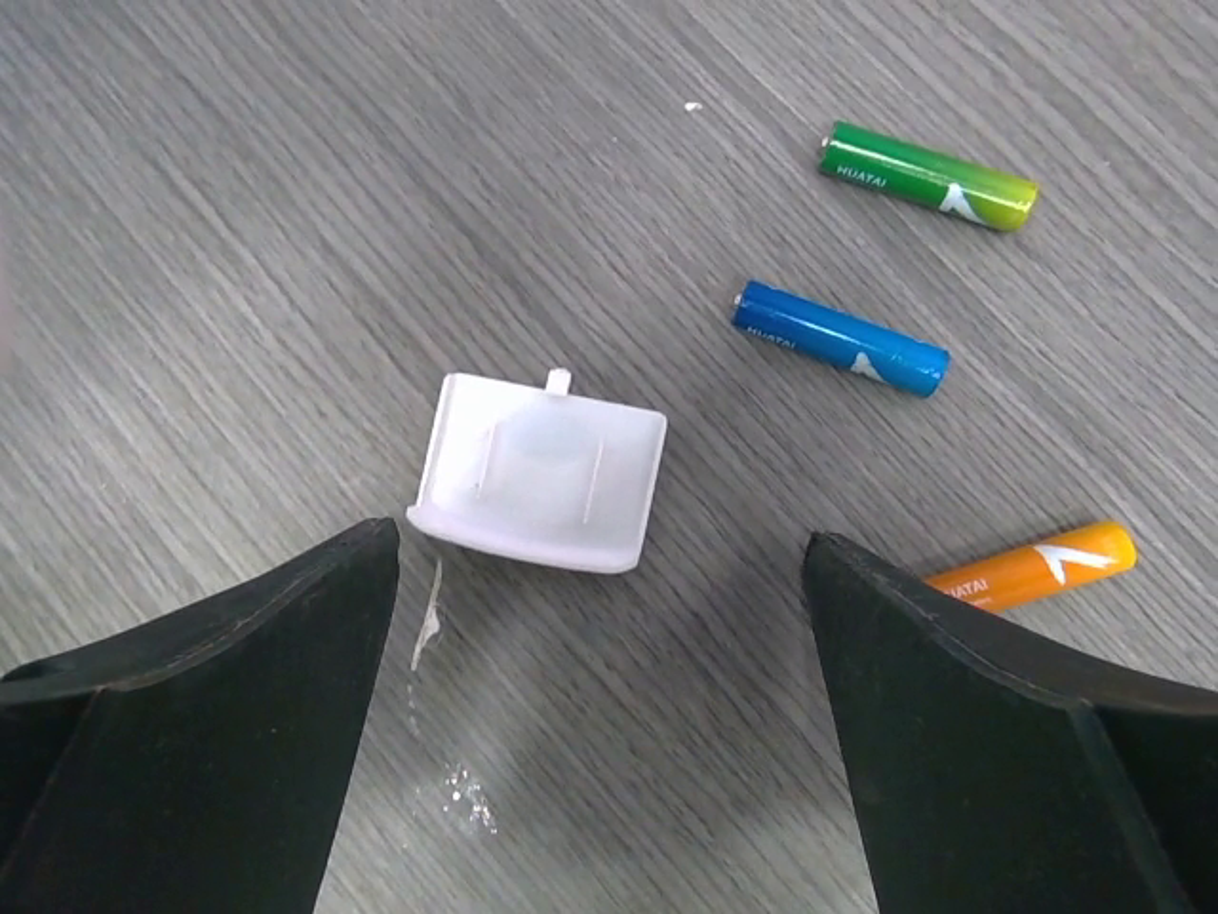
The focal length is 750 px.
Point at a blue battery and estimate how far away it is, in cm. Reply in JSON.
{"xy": [775, 315], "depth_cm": 14.8}
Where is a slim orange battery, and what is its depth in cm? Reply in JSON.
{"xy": [1080, 556], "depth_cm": 13.9}
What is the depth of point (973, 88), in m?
0.159
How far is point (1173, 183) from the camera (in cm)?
15.4
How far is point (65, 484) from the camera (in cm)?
16.7
